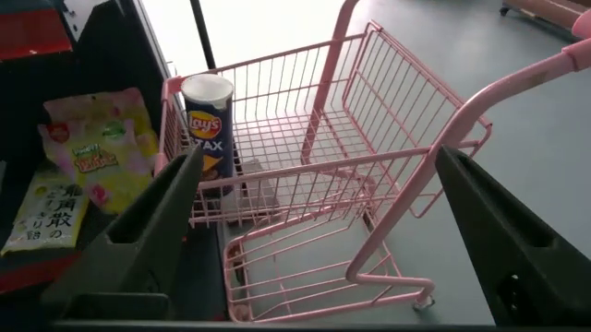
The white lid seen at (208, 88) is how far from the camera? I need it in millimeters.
about 402 millimeters
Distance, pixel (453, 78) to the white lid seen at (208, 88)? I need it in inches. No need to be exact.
about 83 inches
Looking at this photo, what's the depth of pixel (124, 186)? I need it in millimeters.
about 599 millimeters
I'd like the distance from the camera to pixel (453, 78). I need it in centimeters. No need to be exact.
about 206 centimeters
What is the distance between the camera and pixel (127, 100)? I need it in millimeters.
about 614 millimeters
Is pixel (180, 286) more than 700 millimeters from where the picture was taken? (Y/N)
Y
